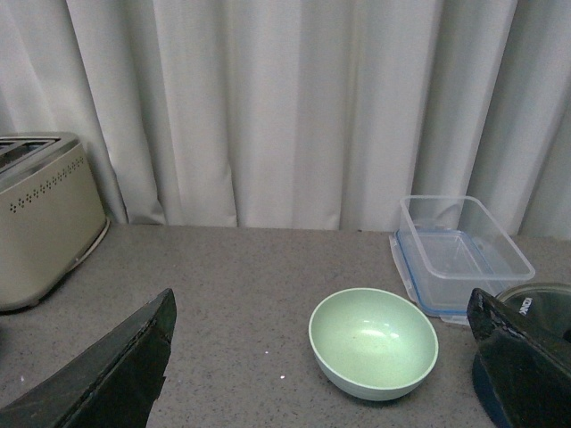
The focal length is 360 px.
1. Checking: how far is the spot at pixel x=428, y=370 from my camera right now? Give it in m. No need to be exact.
0.34 m.
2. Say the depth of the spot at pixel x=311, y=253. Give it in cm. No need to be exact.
60 cm.
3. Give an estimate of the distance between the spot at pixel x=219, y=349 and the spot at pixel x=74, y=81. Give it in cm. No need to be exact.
47 cm.
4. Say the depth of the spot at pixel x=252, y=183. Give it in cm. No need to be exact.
63 cm.
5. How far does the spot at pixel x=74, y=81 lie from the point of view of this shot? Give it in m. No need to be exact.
0.56 m.
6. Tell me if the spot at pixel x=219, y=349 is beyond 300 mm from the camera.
Yes.
